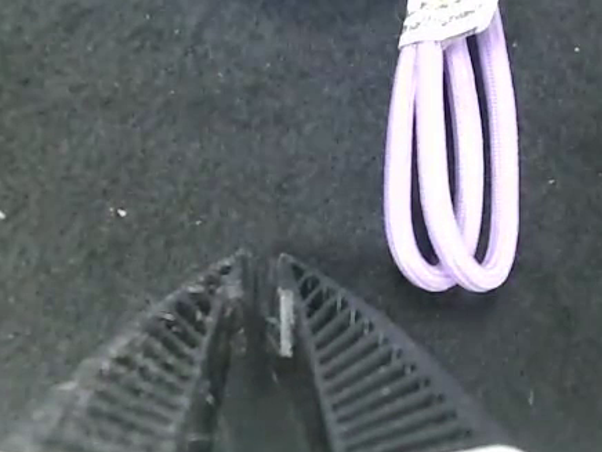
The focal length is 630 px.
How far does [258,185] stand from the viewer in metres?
0.15

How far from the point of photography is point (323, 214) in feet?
0.49

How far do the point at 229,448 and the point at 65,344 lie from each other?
0.04m

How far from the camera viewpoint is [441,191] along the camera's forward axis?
0.14m

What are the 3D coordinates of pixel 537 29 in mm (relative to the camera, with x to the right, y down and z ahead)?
(61, -50, 158)

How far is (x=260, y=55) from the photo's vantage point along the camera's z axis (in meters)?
0.15

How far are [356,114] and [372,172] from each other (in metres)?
0.01

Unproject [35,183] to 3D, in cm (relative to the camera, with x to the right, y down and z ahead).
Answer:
(-6.0, -1.0, 14.2)

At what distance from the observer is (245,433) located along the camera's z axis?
13.9 centimetres

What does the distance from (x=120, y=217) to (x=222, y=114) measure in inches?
1.33

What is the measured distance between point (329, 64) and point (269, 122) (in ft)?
0.07

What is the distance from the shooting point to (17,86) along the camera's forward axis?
0.465ft

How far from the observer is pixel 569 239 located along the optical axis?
0.16 meters

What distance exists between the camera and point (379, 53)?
15.3 centimetres

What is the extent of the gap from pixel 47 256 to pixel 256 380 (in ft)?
0.18

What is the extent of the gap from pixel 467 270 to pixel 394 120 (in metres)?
0.04

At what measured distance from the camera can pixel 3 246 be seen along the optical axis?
0.14m

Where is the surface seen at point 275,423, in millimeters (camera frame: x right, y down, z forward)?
(-6, 43, 140)
